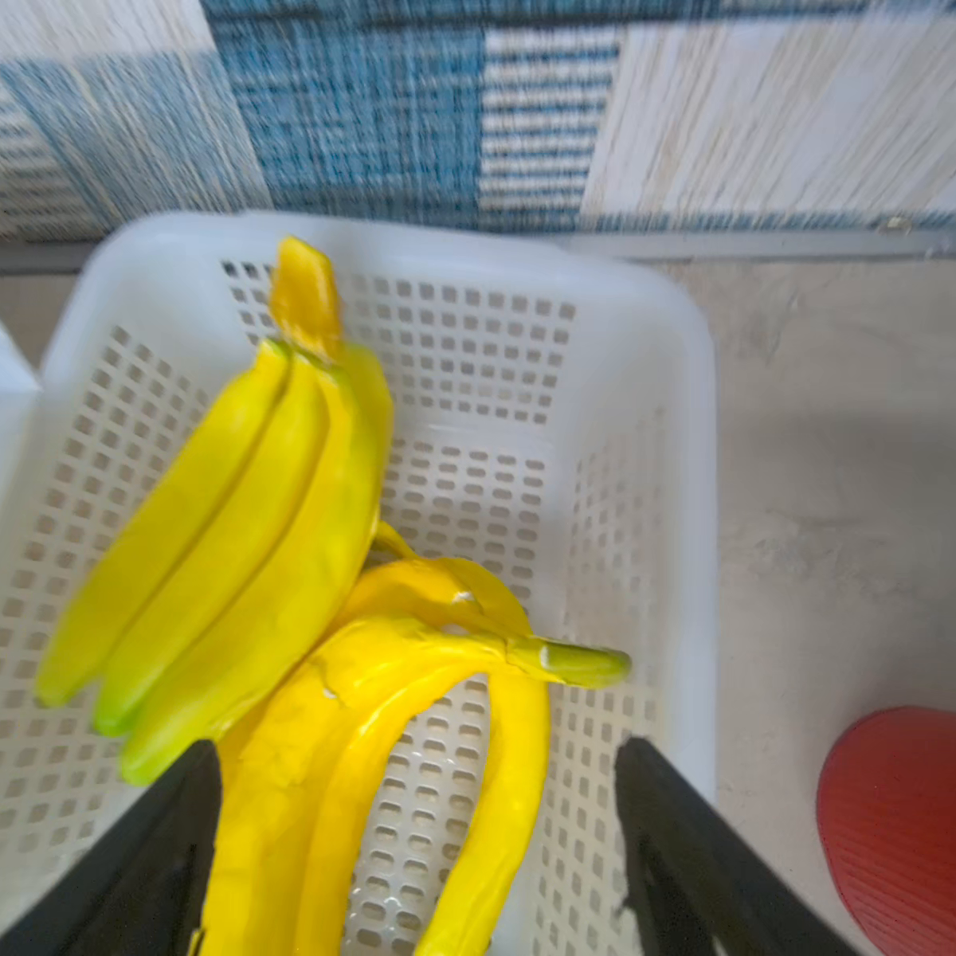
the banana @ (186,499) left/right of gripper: left
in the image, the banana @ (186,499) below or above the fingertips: above
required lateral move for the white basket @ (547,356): right
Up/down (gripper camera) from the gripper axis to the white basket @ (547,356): up
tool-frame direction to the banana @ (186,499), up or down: down
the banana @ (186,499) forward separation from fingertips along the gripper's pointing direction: 15.4 centimeters
